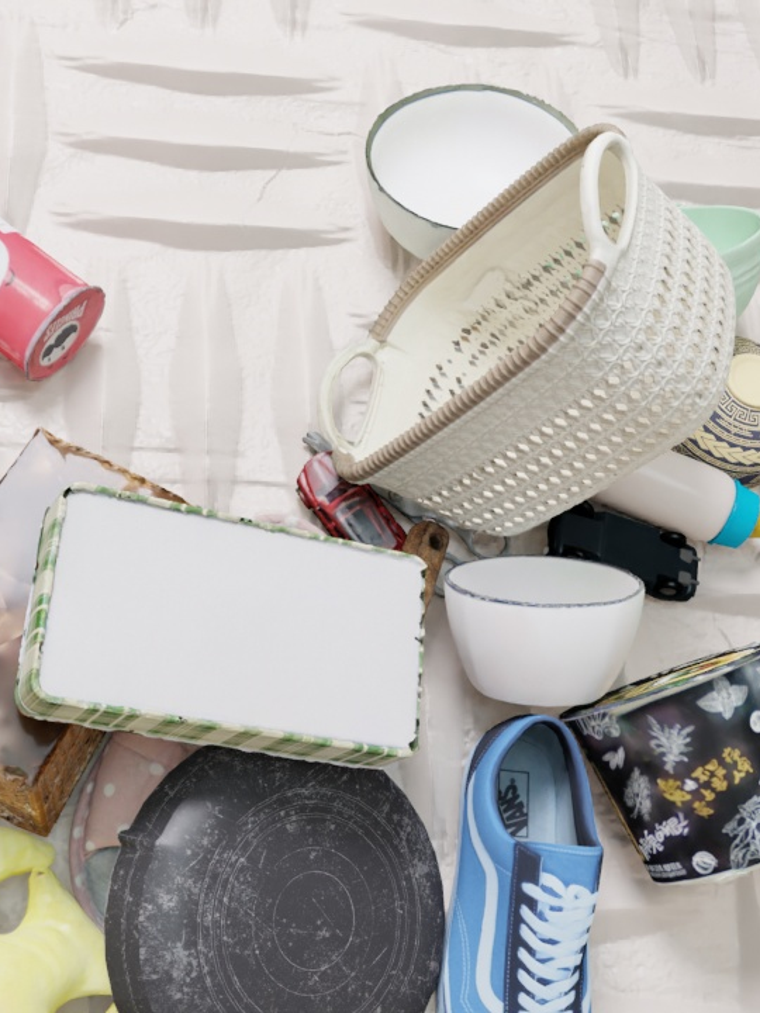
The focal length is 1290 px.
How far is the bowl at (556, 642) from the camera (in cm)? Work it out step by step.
Endpoints: (444, 599), (645, 599)
Actual size: about 11.8 cm
Apparent size = 645 - 444 = 201 px
Depth = focal length * actual size / apparent size = 1290 * 11.8 / 201 = 75.7 cm
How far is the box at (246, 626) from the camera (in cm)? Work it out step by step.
Endpoints: (28, 597), (420, 662)
Actual size: about 20.2 cm
Apparent size = sqrt((420 - 28)^2 + (662 - 597)^2) = 397 px
Depth = focal length * actual size / apparent size = 1290 * 20.2 / 397 = 65.6 cm
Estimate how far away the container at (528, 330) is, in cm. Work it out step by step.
Endpoints: (338, 475), (673, 200)
Actual size: about 25.5 cm
Apparent size = sqrt((673 - 338)^2 + (475 - 200)^2) = 433 px
Depth = focal length * actual size / apparent size = 1290 * 25.5 / 433 = 76.0 cm
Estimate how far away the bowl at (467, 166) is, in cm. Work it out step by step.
Endpoints: (385, 230), (541, 100)
Actual size: about 14.1 cm
Apparent size = sqrt((541 - 385)^2 + (230 - 100)^2) = 203 px
Depth = focal length * actual size / apparent size = 1290 * 14.1 / 203 = 89.6 cm
